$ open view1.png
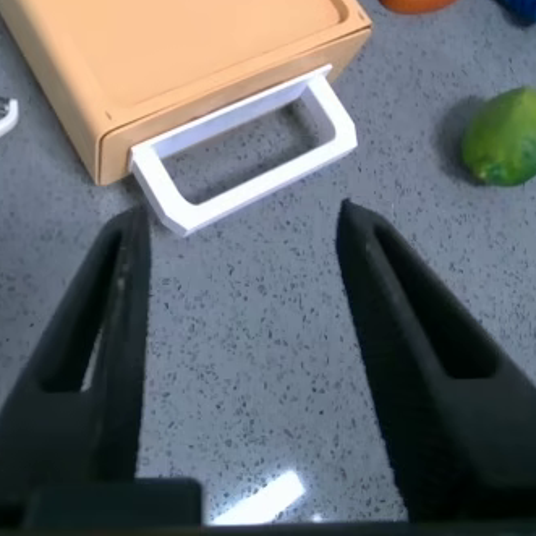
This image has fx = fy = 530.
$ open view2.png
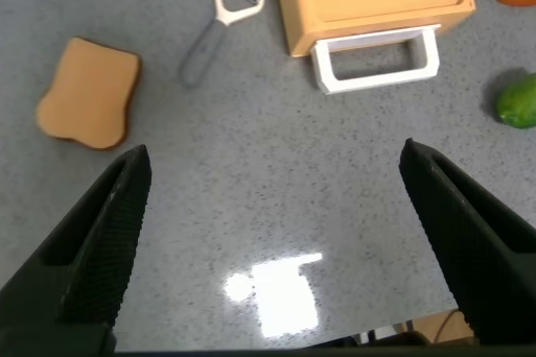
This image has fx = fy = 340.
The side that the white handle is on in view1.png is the left.
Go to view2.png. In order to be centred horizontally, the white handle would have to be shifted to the left.
